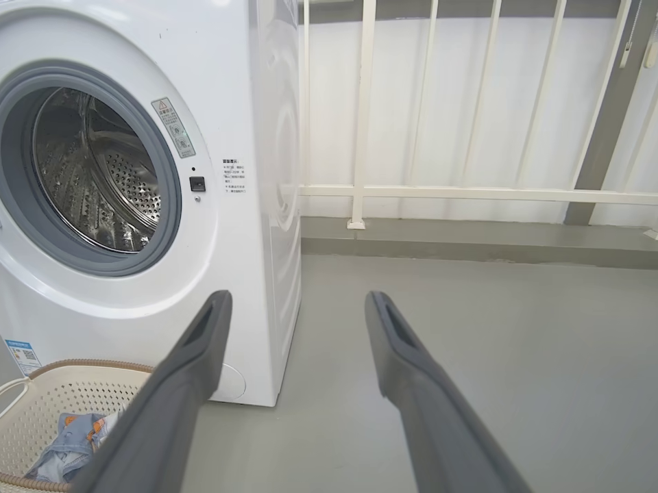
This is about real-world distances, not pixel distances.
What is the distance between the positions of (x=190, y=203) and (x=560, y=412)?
745mm

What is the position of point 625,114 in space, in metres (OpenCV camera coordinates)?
(0.902, -0.405, 1.097)

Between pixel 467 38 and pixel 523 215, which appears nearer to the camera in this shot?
pixel 467 38

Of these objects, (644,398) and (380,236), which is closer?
(644,398)

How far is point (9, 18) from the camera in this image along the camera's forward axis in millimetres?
367

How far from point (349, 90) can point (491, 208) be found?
69.6cm

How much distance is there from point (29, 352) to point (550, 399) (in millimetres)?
1029

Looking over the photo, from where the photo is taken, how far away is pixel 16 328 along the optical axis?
58.1 centimetres

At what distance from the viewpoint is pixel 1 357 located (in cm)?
71.9

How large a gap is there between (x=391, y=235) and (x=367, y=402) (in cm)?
71.5

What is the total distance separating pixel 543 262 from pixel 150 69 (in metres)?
1.28

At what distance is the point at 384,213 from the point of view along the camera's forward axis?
55.17 inches

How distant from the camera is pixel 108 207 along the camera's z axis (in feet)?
2.15

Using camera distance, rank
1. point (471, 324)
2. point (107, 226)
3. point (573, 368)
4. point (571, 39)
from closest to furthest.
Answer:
1. point (107, 226)
2. point (573, 368)
3. point (471, 324)
4. point (571, 39)

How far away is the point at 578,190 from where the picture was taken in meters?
1.21

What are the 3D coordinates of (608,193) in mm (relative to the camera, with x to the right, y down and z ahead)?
(896, -171, 1170)

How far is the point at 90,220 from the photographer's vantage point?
0.60 meters

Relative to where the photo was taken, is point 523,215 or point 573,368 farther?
point 523,215

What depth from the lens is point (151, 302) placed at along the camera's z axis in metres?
0.55

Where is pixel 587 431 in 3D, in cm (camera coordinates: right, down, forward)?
(44.4, 31.9, 61.9)

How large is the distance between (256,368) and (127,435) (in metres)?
0.56

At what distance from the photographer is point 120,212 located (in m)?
0.66

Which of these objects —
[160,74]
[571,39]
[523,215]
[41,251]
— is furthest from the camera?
[523,215]
